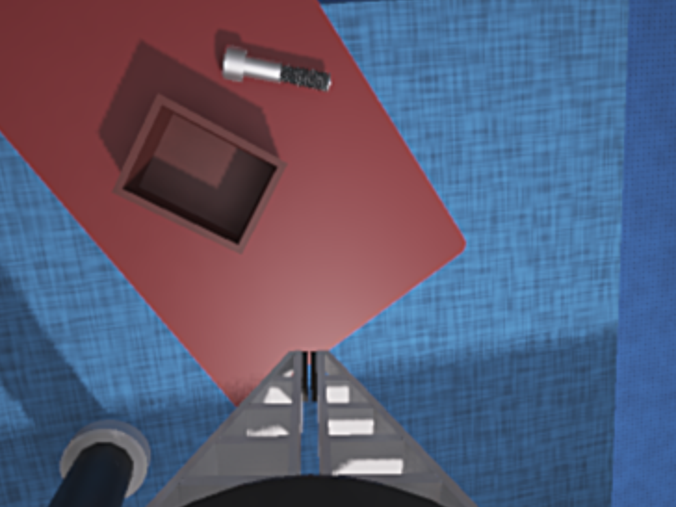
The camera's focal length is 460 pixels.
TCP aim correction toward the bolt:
left 1.4 inches and up 3.1 inches
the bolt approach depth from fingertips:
13.9 inches
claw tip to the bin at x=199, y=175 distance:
14.2 inches
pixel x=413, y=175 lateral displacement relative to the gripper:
right 4.6 inches
